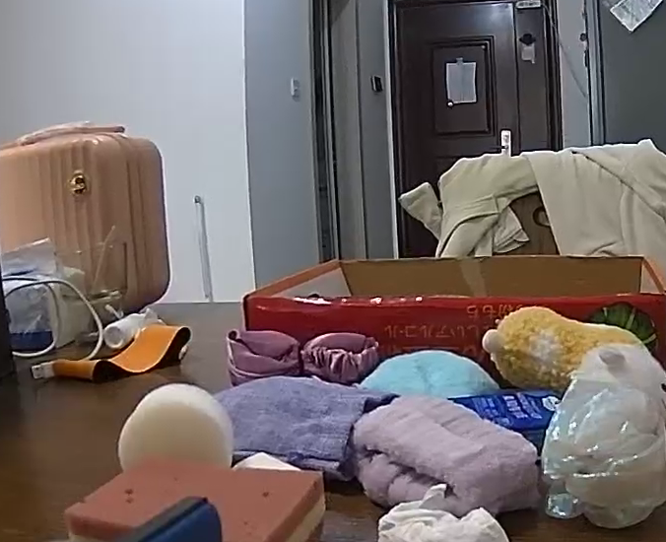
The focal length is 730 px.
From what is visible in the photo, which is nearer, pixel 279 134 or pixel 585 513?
pixel 585 513

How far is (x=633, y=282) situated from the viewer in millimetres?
696

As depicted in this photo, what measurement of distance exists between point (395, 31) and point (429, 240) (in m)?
1.549

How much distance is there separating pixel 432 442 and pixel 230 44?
3043 millimetres

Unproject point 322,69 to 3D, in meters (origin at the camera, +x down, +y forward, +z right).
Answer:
(-1.187, 4.240, -0.086)

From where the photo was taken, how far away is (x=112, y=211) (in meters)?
0.879

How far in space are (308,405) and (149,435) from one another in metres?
0.095

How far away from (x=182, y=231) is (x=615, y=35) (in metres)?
2.149

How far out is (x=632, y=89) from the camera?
9.984 feet

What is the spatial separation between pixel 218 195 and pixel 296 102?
0.748 metres

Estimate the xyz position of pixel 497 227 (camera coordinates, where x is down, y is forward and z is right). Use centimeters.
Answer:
(-8.6, 139.5, 31.5)

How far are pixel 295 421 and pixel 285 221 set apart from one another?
3.208 m

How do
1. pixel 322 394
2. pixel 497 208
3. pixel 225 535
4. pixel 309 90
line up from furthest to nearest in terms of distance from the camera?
pixel 309 90
pixel 497 208
pixel 322 394
pixel 225 535

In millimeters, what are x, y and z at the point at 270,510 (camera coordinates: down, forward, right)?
(99, 296, -28)

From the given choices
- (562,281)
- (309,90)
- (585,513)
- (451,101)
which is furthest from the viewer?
(451,101)

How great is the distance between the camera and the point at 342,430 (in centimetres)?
38.8

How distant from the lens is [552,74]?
4768 mm

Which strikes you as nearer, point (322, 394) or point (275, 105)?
point (322, 394)

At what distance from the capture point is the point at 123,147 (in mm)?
897

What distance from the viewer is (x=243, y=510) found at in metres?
0.299

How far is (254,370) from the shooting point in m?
0.526

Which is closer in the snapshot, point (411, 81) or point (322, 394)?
point (322, 394)

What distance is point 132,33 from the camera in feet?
10.802
